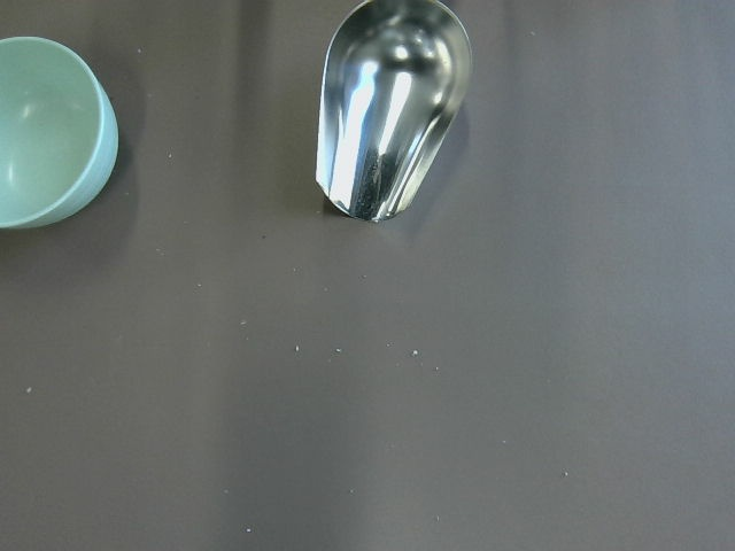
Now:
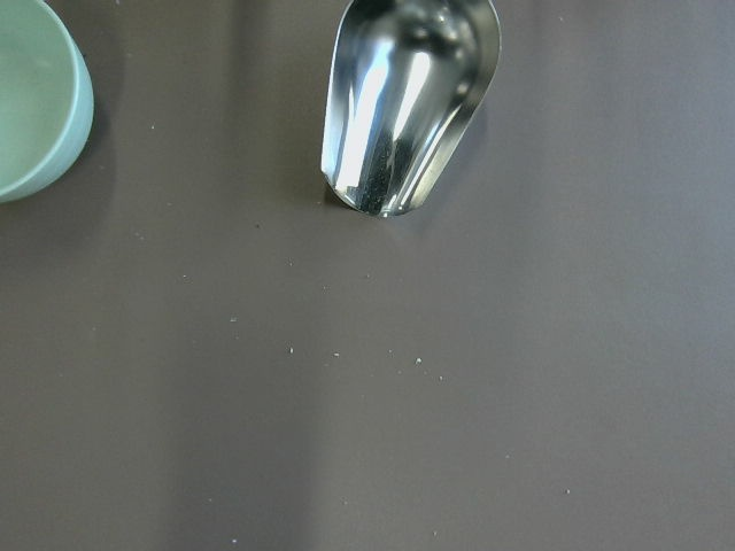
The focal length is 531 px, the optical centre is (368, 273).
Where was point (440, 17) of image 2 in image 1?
[417, 40]
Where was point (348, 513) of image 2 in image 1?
[355, 500]
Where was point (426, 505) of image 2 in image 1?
[428, 491]
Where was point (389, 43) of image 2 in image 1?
[373, 66]
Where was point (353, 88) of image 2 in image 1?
[342, 110]
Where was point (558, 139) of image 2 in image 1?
[536, 141]
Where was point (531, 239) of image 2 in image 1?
[515, 235]
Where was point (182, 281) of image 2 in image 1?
[198, 290]
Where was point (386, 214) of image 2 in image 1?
[377, 219]
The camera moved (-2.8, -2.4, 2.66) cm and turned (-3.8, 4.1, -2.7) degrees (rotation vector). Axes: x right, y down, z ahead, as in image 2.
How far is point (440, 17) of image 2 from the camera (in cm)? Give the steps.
Match in image 1: (417, 40)
Lens distortion: small
With the camera's turn undone = (417, 40) rotated by (3.8, -4.1, 2.7) degrees = (392, 0)
Parallax in x = 392 - 440 = -48 px
Pixels from centre = 392 - 368 = 24 px
Depth = (focal length * move right - pixels from centre * move ahead) / parallax = (531 * (-2.8) - 24 * 2.66) / (-48) = (-1486.8 - 63.84) / (-48) = -1550.64 / (-48) = 32.3 cm
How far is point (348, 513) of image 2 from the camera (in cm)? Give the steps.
Match in image 1: (355, 500)
Lens distortion: small
With the camera's turn undone = (355, 500) rotated by (3.8, -4.1, 2.7) degrees = (308, 459)
Parallax in y = 459 - 513 = -54 px
Pixels from centre = 459 - 273 = 186 px
Depth = (focal length * move down - pixels from centre * move ahead) / parallax = (531 * (-2.4) - 186 * 2.66) / (-54) = (-1274.4 - 494.76) / (-54) = -1769.16 / (-54) = 32.8 cm
